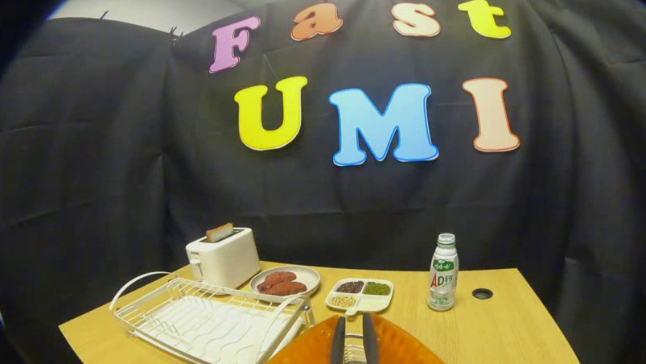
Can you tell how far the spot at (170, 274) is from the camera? I'd say 779 mm.
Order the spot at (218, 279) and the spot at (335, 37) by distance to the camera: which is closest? The spot at (218, 279).
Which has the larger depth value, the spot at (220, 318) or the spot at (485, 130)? Farther: the spot at (485, 130)
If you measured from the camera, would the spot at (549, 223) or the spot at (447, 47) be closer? It looks like the spot at (549, 223) is nearer.
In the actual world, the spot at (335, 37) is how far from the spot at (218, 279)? Just about 953 mm.
